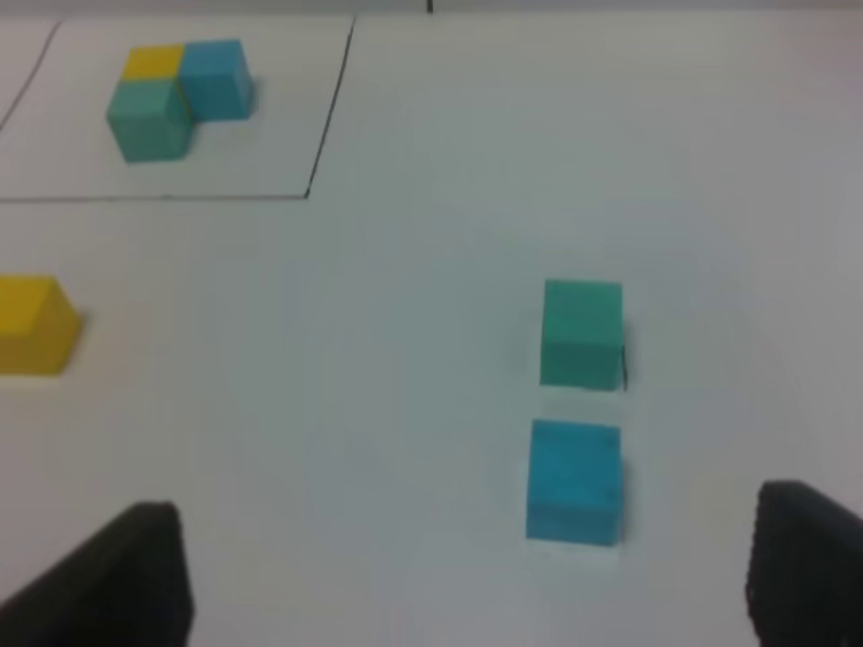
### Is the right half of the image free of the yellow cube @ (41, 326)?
yes

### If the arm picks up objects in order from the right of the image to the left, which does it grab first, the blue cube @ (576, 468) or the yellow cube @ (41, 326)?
the blue cube

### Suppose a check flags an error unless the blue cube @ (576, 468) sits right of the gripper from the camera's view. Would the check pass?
yes

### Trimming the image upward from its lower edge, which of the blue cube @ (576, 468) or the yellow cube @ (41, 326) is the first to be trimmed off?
the blue cube

